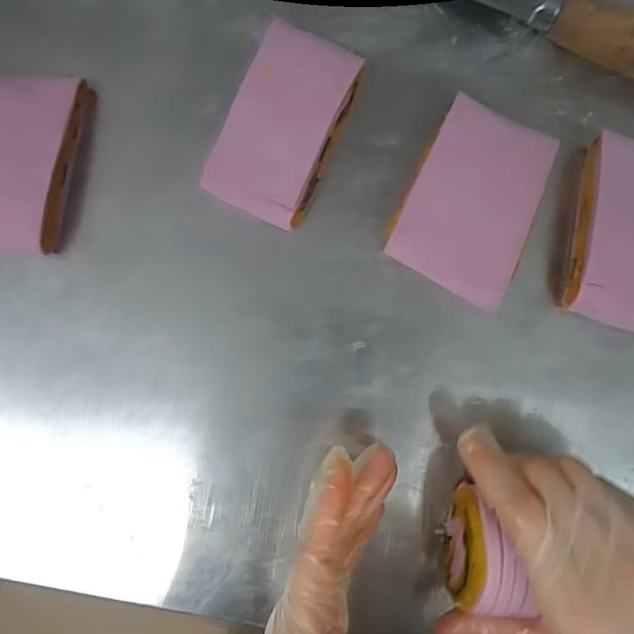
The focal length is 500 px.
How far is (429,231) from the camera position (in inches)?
10.93

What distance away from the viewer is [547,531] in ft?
0.725

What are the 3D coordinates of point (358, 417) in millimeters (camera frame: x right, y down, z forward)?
(24, 59, 293)

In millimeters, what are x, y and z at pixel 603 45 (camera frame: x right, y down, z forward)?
(162, -153, 283)

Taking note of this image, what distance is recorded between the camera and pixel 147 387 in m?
0.283

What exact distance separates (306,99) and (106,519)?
0.255m

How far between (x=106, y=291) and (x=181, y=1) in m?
0.178

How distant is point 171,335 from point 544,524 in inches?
8.27

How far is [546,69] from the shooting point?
0.304m

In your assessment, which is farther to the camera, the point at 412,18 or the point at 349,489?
the point at 412,18

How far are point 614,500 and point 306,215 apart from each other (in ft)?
0.697

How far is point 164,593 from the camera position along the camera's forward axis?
0.275 metres

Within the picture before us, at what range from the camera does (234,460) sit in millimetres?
288

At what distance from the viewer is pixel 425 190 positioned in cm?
27.3

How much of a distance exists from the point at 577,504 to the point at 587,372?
9.3 cm

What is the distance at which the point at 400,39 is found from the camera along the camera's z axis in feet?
0.989

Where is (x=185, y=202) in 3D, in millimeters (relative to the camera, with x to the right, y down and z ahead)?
(-74, -64, 280)

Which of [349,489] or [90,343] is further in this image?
[90,343]

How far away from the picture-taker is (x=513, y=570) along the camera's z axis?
0.233m

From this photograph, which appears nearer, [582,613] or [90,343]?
[582,613]

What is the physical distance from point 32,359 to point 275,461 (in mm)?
149
